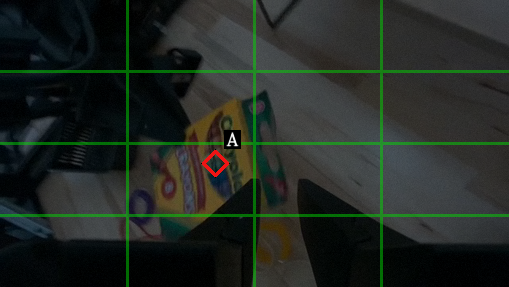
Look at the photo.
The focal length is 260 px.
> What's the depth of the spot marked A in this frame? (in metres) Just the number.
0.159
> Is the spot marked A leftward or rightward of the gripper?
left
